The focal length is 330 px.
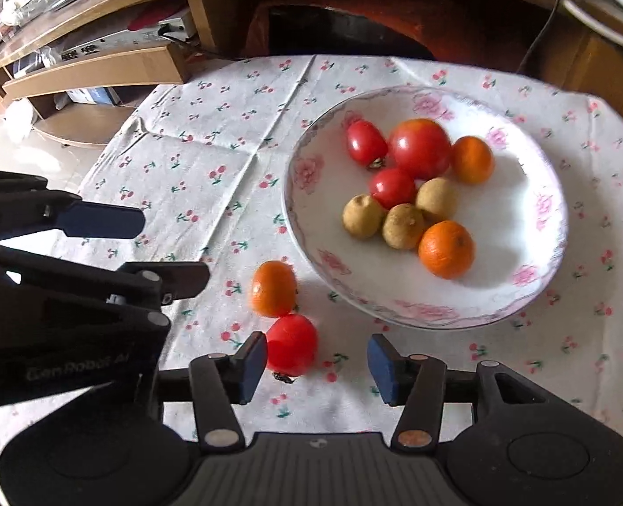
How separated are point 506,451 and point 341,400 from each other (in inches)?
5.41

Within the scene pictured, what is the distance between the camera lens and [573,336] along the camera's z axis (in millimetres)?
161

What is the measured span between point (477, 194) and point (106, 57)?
0.461 m

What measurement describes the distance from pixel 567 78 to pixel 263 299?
1.246 feet

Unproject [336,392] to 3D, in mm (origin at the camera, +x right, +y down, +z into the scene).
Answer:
(14, 80, 176)

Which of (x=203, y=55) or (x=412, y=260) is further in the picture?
(x=203, y=55)

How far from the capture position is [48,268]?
78mm

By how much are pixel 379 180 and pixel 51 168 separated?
1018 mm

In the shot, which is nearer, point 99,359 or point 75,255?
point 99,359

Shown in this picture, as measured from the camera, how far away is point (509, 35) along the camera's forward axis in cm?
31.8

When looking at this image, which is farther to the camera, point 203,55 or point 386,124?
point 203,55

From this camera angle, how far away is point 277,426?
0.562 ft

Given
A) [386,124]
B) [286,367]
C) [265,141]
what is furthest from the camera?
[265,141]

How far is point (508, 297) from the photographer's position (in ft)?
0.511

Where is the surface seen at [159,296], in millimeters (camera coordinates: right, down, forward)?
(-56, 16, 112)

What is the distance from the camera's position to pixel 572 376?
15.0cm

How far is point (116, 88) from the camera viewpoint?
1.765ft

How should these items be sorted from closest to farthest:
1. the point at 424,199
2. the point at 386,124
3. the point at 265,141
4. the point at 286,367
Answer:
the point at 286,367
the point at 424,199
the point at 386,124
the point at 265,141

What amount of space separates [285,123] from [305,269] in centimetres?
13.8

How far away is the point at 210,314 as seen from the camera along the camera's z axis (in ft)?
0.680

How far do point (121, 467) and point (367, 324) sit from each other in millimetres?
164

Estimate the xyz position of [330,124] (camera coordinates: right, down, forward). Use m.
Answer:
(0.013, -0.093, 0.223)

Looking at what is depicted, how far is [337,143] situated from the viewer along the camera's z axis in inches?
8.92
